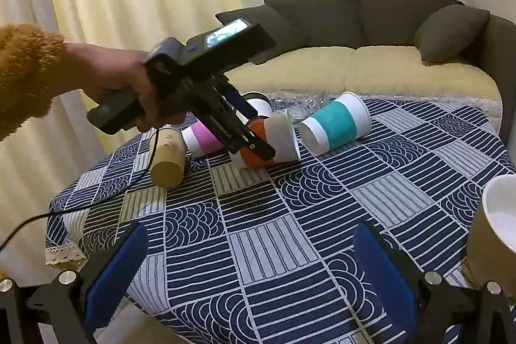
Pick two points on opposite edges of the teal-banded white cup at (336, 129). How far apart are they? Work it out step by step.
Physical size ≈ 5.9 cm
Edges: (326, 105), (343, 144)
Apparent size = √((343 − 326)² + (144 − 105)²) = 43 px
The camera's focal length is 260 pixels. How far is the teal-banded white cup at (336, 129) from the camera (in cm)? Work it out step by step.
Depth = focal length × physical size ÷ apparent size = 260 × 5.9 ÷ 43 = 35.7 cm
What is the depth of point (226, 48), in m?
0.223
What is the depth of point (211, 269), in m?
0.231
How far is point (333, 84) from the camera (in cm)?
80.0
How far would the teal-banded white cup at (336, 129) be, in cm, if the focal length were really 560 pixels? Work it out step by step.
Depth = focal length × physical size ÷ apparent size = 560 × 5.9 ÷ 43 = 76.8 cm
